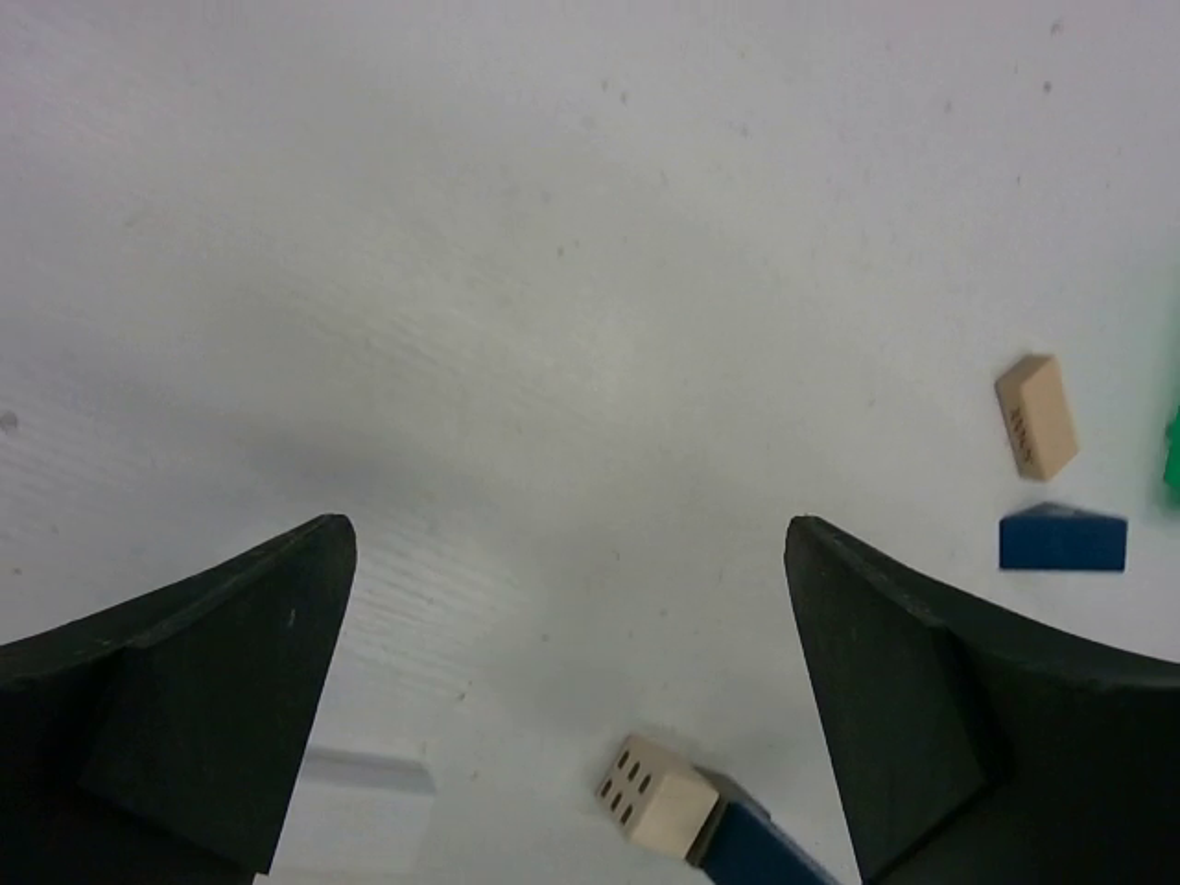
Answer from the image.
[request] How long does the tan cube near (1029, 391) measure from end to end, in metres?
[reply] 0.062 metres
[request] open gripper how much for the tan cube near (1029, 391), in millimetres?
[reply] 32 millimetres
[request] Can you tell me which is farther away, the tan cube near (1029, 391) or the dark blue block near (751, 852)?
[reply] the tan cube
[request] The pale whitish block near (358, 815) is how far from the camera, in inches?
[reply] 9.6 inches
